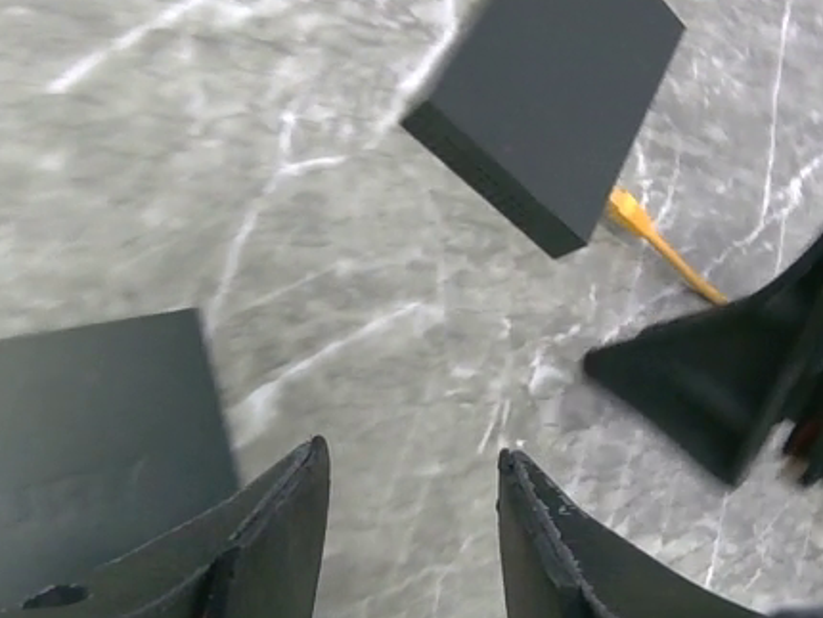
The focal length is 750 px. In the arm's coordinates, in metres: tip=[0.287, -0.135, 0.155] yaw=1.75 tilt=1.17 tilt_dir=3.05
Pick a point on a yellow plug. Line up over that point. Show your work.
Yellow plug: at (624, 207)
Where the gripper would land: (211, 490)
Offset right in the image ≈ 0.187 m
Offset up in the image ≈ 0.146 m
Image right, in the arm's axes = (cos(yaw), sin(yaw)) = (cos(1.75), sin(1.75)) = (-0.178, 0.984)
Image up, in the arm's axes = (-sin(yaw), cos(yaw)) = (-0.984, -0.178)
Move = offset right × image right + offset up × image up = 0.187 × (-0.178, 0.984) + 0.146 × (-0.984, -0.178) = (-0.177, 0.158) m
Target = tip + move = (0.287, -0.135) + (-0.177, 0.158) = (0.110, 0.023) m
Length of the move = √((-0.177)² + 0.158²) = 0.237 m
Already lined up (within 0.02 m)? 0.237 ≥ 0.02, so no
